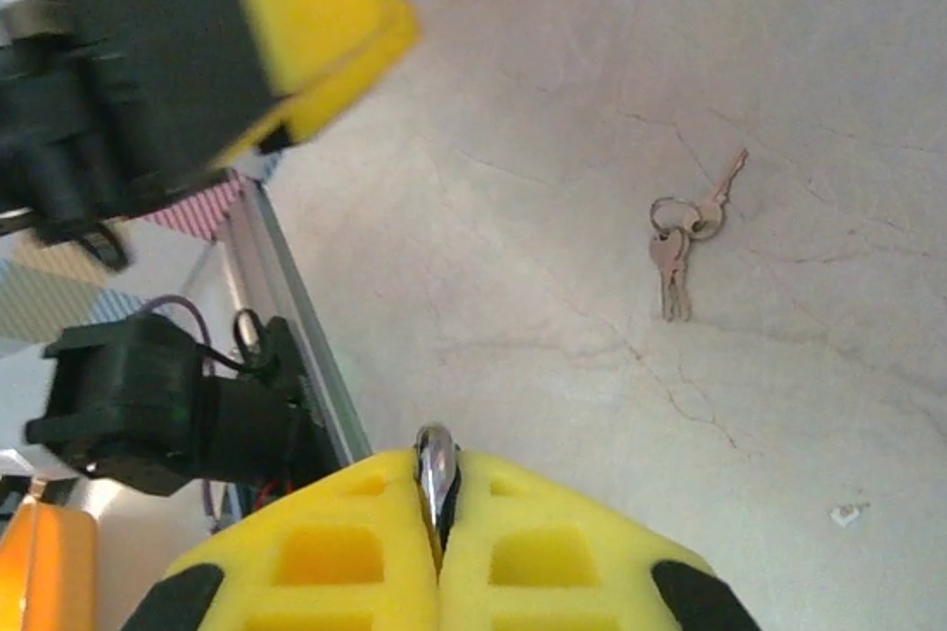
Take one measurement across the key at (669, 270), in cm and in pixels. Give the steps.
Actual size: about 3.7 cm
Endpoints: (669, 230), (669, 320)
Size in pixels = 320 - 230 = 90 px
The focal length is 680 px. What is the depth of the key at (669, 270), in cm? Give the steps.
Distance = focal length * actual size / size in pixels = 680 * 3.7 / 90 = 28.0 cm
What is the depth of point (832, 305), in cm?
22.2
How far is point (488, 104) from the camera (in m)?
0.408
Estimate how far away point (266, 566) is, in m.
0.063
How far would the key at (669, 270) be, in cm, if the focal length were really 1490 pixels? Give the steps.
Distance = focal length * actual size / size in pixels = 1490 * 3.7 / 90 = 61.3 cm
